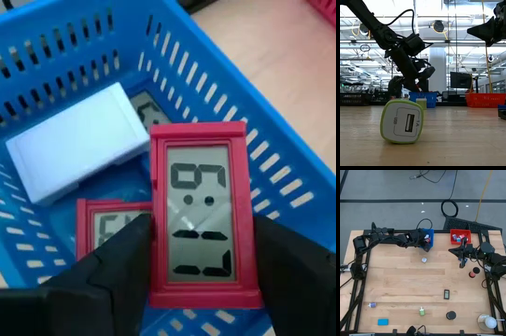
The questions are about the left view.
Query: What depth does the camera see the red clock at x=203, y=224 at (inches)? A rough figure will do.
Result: Approximately 4 in
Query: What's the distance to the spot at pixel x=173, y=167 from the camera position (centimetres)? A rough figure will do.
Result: Approximately 10 cm
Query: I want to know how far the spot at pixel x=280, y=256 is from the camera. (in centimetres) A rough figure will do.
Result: Approximately 8 cm
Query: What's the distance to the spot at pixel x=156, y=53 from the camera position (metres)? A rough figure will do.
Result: Approximately 0.16 m
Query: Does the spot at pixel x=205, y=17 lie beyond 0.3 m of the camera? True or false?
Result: False
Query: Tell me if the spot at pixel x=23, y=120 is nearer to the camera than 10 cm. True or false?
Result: False
